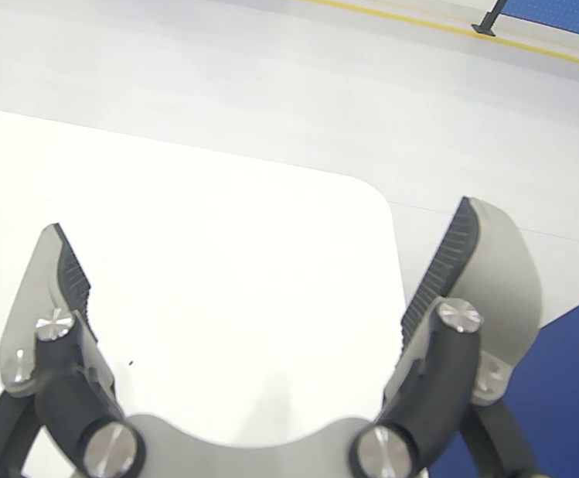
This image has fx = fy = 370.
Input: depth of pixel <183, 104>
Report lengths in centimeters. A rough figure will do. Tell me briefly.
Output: It's about 156 centimetres away.
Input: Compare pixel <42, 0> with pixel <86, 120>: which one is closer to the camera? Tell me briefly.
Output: Going with pixel <86, 120>.
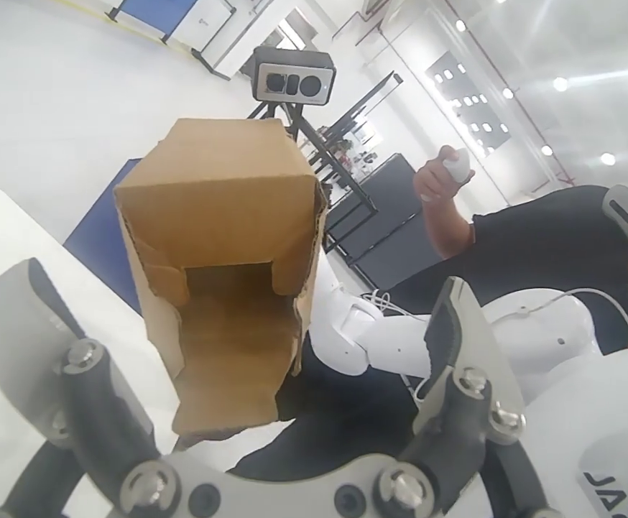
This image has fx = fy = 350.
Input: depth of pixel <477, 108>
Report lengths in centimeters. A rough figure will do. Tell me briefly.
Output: It's about 661 centimetres away.
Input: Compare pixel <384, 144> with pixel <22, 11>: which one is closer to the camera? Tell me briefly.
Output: Going with pixel <22, 11>.
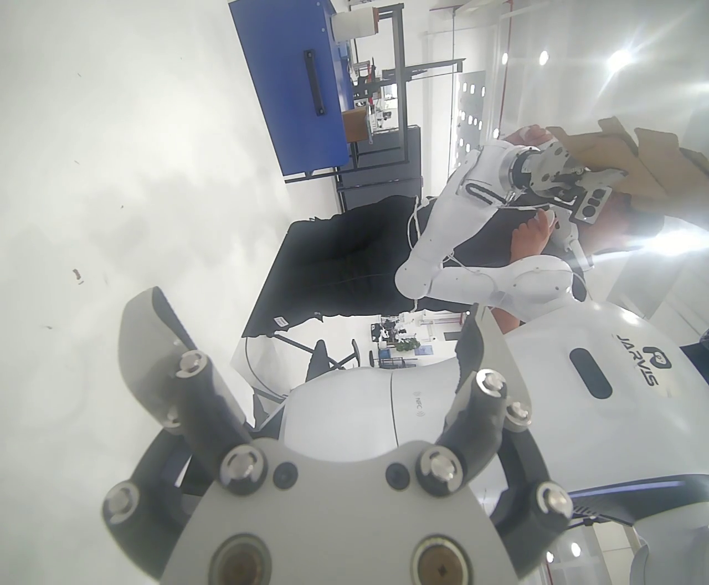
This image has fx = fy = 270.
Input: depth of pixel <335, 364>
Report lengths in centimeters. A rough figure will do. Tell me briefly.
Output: It's about 202 centimetres away.
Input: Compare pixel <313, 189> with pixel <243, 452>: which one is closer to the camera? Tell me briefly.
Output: Going with pixel <243, 452>.
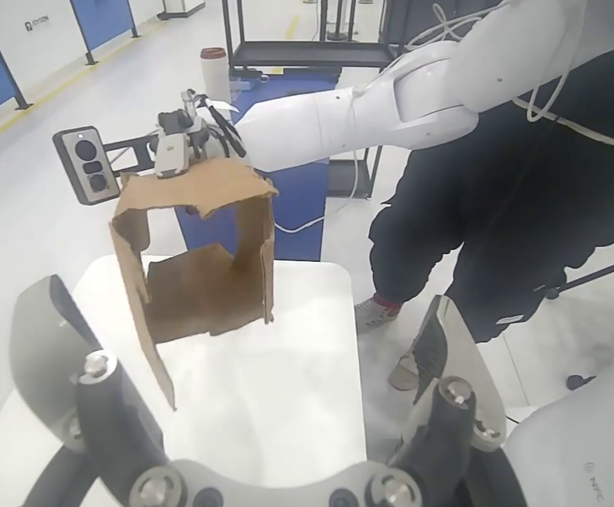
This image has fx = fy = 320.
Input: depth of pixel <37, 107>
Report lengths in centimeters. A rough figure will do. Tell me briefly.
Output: It's about 305 centimetres away.
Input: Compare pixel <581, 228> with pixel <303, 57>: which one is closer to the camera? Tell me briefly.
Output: Going with pixel <581, 228>.
